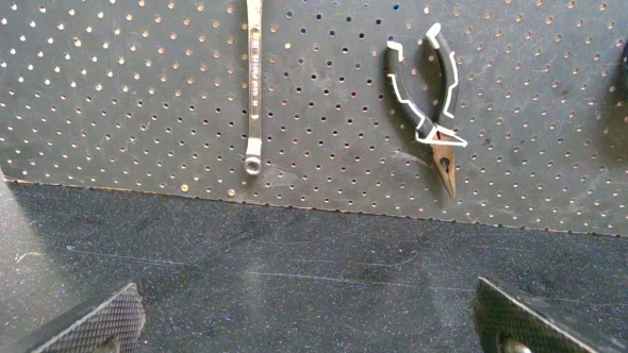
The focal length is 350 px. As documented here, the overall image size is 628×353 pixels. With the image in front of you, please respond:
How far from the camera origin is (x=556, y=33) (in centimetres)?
29.9

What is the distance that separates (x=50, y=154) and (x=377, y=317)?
0.373 metres

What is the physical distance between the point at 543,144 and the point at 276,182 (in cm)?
27.0

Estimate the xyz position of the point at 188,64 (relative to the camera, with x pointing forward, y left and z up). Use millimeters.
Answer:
(316, 117, 105)

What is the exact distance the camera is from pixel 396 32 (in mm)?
301

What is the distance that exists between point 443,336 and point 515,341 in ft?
0.706

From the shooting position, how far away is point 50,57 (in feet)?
1.028

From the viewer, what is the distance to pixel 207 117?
0.339 meters

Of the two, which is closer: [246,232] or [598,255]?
[246,232]

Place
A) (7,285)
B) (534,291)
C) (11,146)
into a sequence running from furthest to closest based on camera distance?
(11,146), (534,291), (7,285)

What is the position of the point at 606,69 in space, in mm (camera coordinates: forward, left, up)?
(312, -257, 94)

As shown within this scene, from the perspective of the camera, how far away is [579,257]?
0.365 meters

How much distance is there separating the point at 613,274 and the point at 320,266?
288 millimetres

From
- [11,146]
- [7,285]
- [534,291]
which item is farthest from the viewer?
[11,146]

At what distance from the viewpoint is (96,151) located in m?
0.358

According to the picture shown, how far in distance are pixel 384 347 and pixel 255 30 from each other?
27.3 cm

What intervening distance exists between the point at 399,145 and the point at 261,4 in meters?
0.184

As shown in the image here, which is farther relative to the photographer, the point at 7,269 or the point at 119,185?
the point at 119,185

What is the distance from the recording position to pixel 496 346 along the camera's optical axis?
0.272 feet

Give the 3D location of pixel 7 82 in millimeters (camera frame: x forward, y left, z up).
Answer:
(324, 302, 93)

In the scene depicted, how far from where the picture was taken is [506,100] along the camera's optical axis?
1.073ft

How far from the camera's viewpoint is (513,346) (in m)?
0.076

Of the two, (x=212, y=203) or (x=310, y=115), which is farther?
(x=212, y=203)
